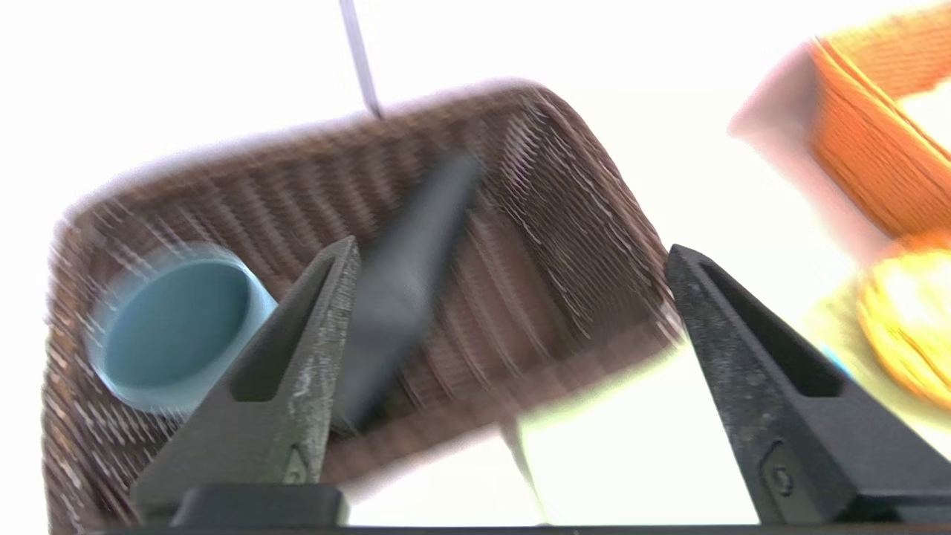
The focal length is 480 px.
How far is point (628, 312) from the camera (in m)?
0.259
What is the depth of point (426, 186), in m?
0.311
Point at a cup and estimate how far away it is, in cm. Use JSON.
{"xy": [186, 310], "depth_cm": 25.2}
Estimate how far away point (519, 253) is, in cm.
35.6
